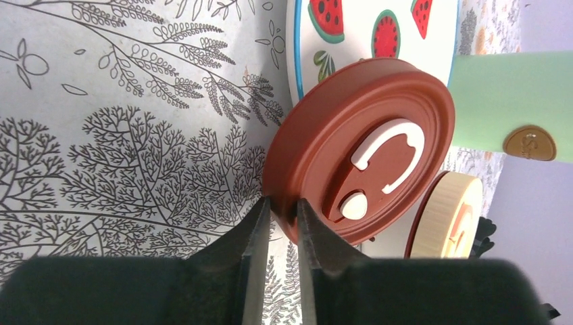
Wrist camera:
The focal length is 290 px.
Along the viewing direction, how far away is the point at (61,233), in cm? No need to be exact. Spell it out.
Ten centimetres
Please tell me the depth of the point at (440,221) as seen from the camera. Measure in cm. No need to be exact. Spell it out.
Twenty-one centimetres
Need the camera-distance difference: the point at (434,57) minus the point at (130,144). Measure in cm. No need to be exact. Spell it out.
Fourteen centimetres
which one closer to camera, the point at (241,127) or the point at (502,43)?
The point at (241,127)
